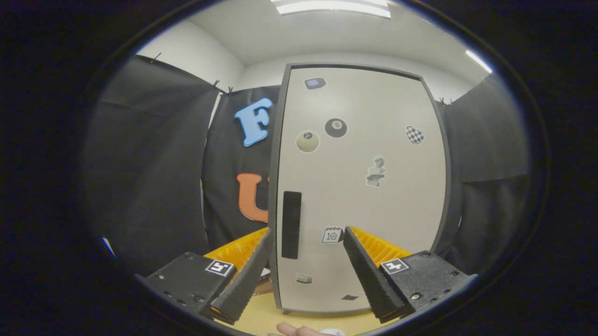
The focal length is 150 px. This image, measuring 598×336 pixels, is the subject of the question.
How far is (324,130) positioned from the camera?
30.4 centimetres

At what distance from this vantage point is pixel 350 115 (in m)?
0.296

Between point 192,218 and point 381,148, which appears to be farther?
point 192,218

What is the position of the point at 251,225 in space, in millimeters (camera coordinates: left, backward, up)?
(297, -772, -364)

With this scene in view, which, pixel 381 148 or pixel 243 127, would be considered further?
pixel 243 127

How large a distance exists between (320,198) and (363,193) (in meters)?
0.086

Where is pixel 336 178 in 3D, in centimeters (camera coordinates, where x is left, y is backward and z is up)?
(-6.4, -28.8, -1.9)

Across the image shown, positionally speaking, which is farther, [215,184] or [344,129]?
[215,184]

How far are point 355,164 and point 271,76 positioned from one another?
1666mm

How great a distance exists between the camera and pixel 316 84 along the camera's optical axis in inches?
12.71

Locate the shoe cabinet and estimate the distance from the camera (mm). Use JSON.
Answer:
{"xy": [359, 186], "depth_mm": 276}

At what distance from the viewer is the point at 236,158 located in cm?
86.5

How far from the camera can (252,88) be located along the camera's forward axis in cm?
94.3

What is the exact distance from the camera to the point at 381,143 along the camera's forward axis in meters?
0.277

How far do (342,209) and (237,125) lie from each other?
923 millimetres

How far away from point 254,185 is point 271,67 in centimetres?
163.7

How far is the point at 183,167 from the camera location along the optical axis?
669 millimetres

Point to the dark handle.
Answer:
(291, 225)

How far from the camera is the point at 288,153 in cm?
31.6
